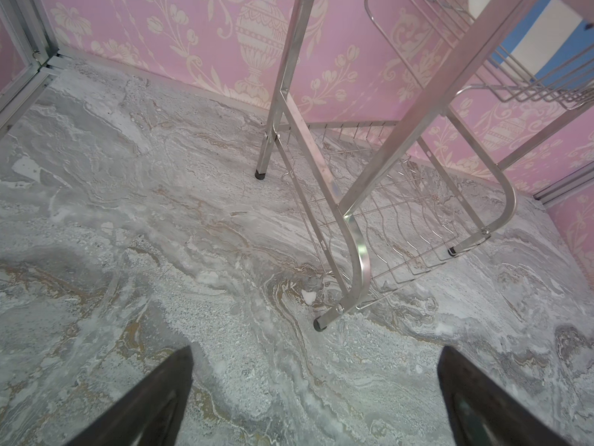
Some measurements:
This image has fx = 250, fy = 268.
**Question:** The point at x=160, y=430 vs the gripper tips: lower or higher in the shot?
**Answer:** The point at x=160, y=430 is lower in the shot.

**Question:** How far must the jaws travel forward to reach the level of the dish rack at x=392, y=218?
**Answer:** The axial distance from the jaws to the dish rack at x=392, y=218 is 14.1 in.

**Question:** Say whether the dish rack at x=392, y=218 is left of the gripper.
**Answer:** nope

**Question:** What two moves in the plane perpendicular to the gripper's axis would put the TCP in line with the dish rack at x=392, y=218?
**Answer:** To line the gripper up with the dish rack at x=392, y=218 in its own frame, it should move 5.8 in right and 5.1 in down.

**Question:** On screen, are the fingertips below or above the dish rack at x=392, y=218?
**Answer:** The fingertips appear below the dish rack at x=392, y=218 in the image.

